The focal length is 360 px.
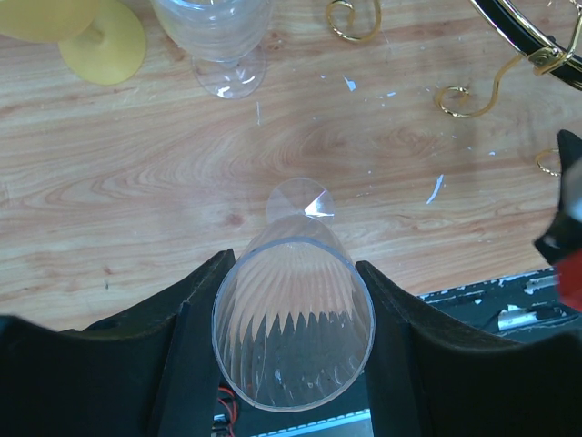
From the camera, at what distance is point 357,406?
0.388 m

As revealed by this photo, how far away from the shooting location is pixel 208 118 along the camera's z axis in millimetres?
333

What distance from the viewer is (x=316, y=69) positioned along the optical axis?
1.110ft

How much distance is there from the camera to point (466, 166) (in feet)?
1.208

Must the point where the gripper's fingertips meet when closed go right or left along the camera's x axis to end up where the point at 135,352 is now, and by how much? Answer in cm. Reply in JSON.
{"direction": "left", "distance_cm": 2.7}

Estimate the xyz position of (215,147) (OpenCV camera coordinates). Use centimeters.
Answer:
(-7.7, -7.0, 33.8)

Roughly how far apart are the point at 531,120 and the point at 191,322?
1.357 ft

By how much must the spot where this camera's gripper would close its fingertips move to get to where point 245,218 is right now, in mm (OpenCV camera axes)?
(-50, -21, 201)

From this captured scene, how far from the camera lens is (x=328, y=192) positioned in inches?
14.00

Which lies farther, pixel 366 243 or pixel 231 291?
pixel 366 243

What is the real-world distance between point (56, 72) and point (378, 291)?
35.0 centimetres

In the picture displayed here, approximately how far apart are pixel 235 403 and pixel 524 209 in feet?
1.218

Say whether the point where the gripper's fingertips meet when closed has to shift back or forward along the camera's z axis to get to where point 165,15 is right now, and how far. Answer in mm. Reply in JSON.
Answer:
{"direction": "forward", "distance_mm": 26}

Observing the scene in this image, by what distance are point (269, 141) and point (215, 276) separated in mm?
245

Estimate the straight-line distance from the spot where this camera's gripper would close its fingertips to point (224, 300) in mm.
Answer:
44

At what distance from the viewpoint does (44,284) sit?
13.25 inches

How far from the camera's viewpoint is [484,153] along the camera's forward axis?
0.369m

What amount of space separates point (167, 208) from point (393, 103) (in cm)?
24.4

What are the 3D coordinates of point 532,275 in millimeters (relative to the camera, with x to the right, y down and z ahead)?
(265, 60, 395)

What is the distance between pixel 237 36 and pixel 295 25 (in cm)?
16.3

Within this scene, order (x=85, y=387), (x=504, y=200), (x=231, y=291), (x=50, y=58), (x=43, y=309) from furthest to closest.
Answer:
(x=504, y=200) → (x=43, y=309) → (x=50, y=58) → (x=231, y=291) → (x=85, y=387)

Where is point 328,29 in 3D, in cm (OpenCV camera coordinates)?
(3.0, -18.2, 33.5)

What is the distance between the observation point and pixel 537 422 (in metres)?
0.042

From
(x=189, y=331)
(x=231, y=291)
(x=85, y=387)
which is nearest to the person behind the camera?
(x=85, y=387)

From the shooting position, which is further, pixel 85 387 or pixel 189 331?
pixel 189 331

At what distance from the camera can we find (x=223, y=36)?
18.5 centimetres

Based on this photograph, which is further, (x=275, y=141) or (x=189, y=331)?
(x=275, y=141)
